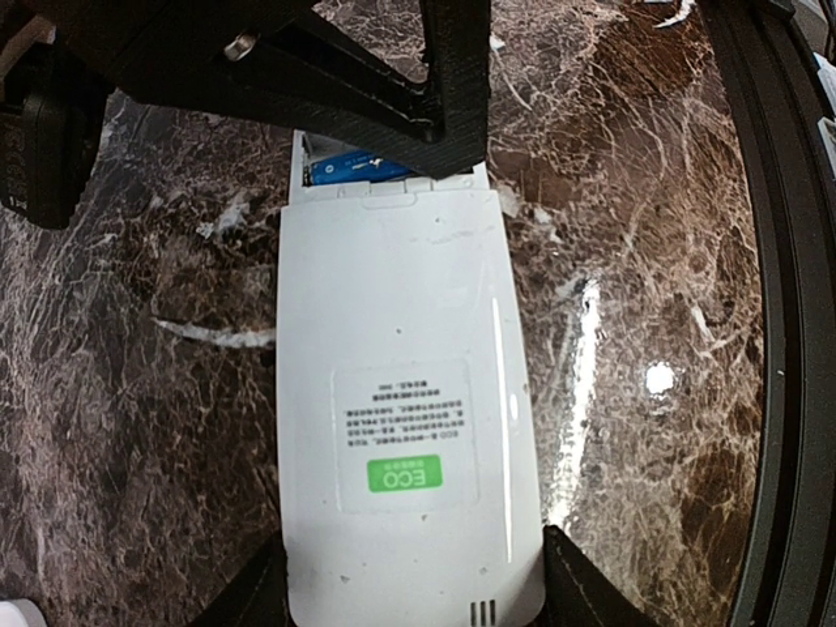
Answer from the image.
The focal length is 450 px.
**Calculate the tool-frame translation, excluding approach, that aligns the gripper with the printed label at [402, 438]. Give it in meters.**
0.003 m to the left, 0.029 m up

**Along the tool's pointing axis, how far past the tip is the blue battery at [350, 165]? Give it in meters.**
~0.055 m

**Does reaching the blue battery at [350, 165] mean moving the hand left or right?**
Left

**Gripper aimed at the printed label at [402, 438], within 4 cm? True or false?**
True

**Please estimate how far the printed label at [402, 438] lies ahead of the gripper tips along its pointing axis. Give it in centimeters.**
~0.8 cm

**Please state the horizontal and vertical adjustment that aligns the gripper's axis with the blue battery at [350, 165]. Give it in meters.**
0.017 m to the left, 0.077 m up

